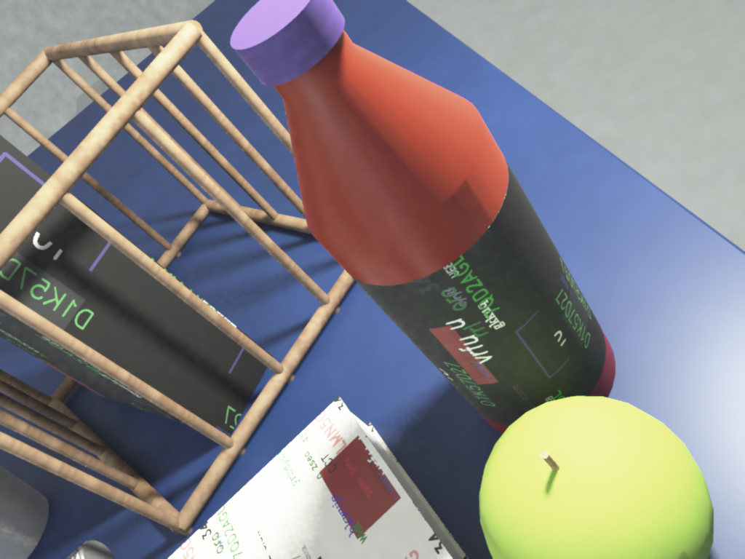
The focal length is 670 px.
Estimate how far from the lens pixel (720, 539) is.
237 millimeters

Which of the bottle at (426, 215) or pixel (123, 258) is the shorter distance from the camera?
the bottle at (426, 215)

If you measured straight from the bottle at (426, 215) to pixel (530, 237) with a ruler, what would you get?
51 millimeters

